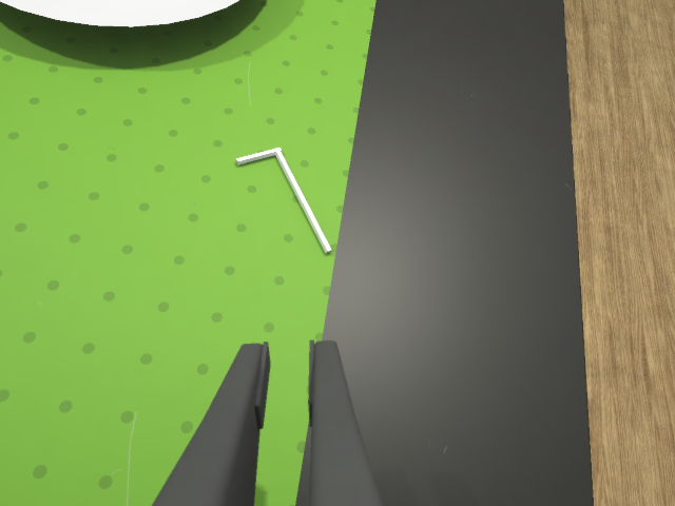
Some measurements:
Up or down in image to aim the gripper at pixel <418, 84> = Up
Up or down in image to aim the gripper at pixel <359, 32> = Up
forward gap from the fingertips along the approach axis to the hex key at <294, 188> = 4 inches
side shift to align with pixel <418, 84> = 2 inches to the right
fingers to pixel <359, 32> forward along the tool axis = 8 inches
pixel <359, 32> left or right of hand = Right
